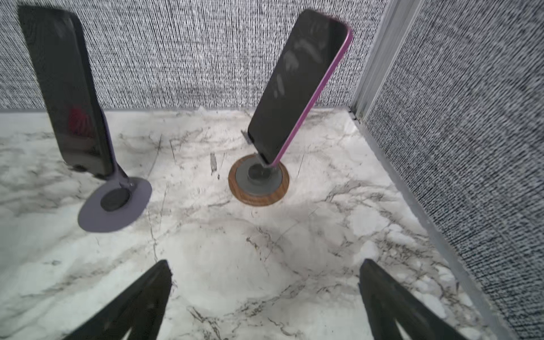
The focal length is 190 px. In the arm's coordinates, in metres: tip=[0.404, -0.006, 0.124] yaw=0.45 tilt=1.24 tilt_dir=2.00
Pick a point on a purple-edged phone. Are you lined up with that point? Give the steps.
Purple-edged phone: at (297, 85)
Going straight down, the gripper lands at: (255, 314)
Gap right in the picture ≈ 0.036 m
Gap up in the picture ≈ 0.159 m
Picture right, in the arm's axes = (cos(yaw), sin(yaw)) = (cos(0.45), sin(0.45)) = (0.900, 0.435)
Picture up, in the arm's axes = (-sin(yaw), cos(yaw)) = (-0.435, 0.900)
Move = gap right × picture right + gap up × picture up = 0.036 × (0.900, 0.435) + 0.159 × (-0.435, 0.900) = (-0.037, 0.159) m
Target = tip + move = (0.404, -0.006) + (-0.037, 0.159) = (0.367, 0.153) m
Distance to move = √((-0.037)² + 0.159²) = 0.163 m
Lined up (within 0.02 m)? 0.163 ≥ 0.02, so no
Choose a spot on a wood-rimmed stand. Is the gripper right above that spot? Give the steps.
Wood-rimmed stand: at (258, 182)
Going straight down, the gripper lands at: (255, 314)
Gap right in the picture ≈ 0.000 m
Gap up in the picture ≈ 0.145 m
Picture right, in the arm's axes = (cos(yaw), sin(yaw)) = (cos(0.45), sin(0.45)) = (0.900, 0.435)
Picture up, in the arm's axes = (-sin(yaw), cos(yaw)) = (-0.435, 0.900)
Move = gap right × picture right + gap up × picture up = 0.000 × (0.900, 0.435) + 0.145 × (-0.435, 0.900) = (-0.063, 0.131) m
Target = tip + move = (0.404, -0.006) + (-0.063, 0.131) = (0.341, 0.125) m
Distance to move = √((-0.063)² + 0.131²) = 0.145 m
Lined up (within 0.02 m)? 0.145 ≥ 0.02, so no
